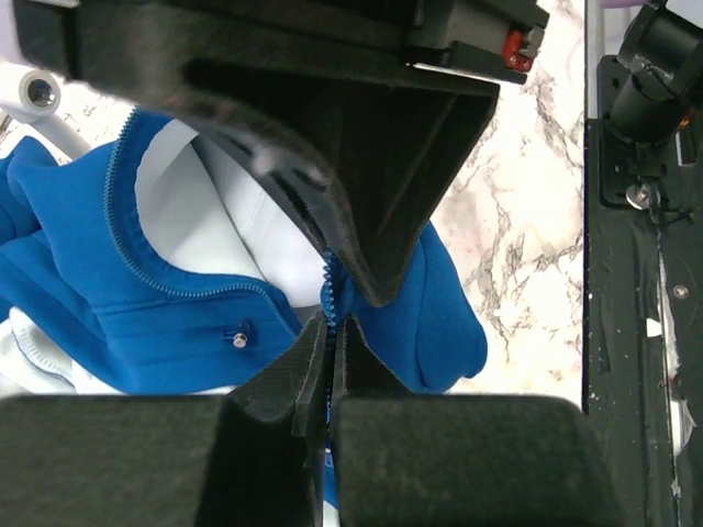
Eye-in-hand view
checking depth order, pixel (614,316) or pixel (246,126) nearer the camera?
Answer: Pixel (246,126).
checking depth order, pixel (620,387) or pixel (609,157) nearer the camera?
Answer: Pixel (620,387).
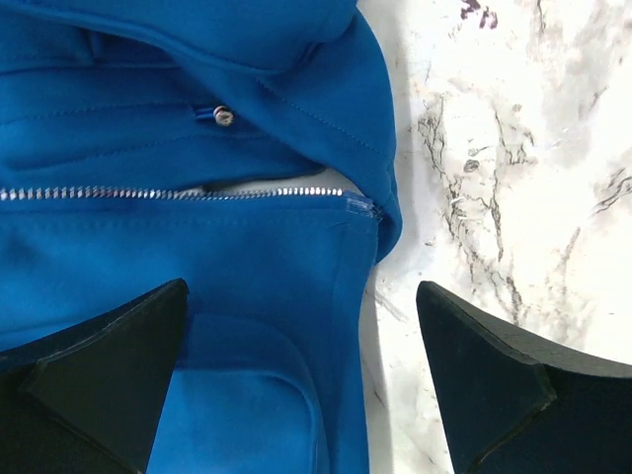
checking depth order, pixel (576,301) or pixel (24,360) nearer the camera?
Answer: Pixel (24,360).
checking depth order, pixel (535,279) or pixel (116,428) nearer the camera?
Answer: Pixel (116,428).
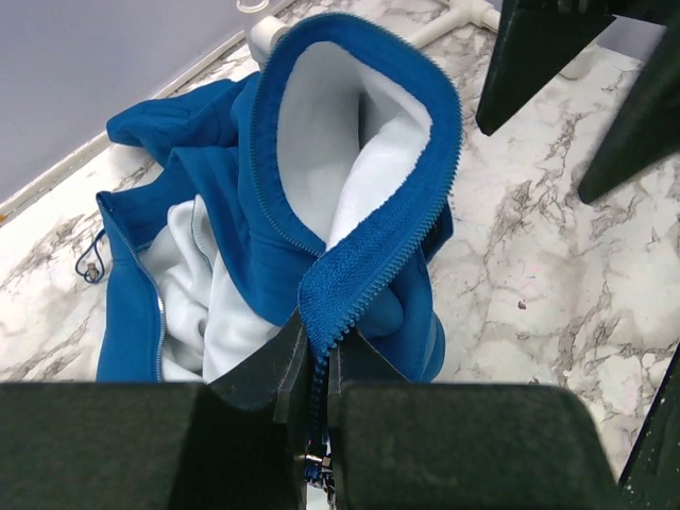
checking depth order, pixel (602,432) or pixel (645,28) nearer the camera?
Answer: Pixel (602,432).
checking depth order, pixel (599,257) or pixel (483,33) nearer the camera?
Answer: Pixel (599,257).
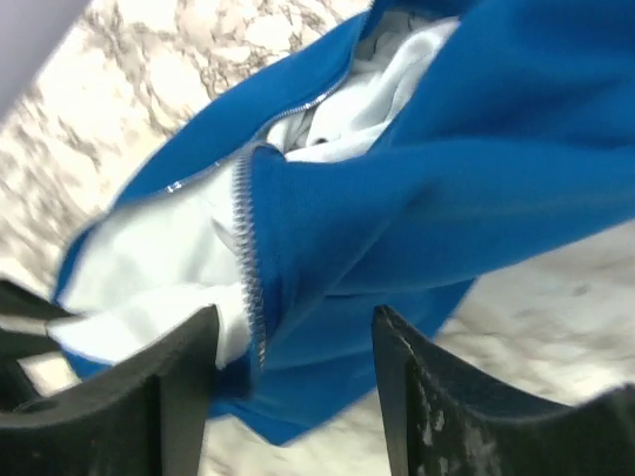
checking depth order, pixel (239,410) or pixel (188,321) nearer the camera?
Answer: Pixel (188,321).
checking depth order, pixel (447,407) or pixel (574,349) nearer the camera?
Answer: Pixel (447,407).
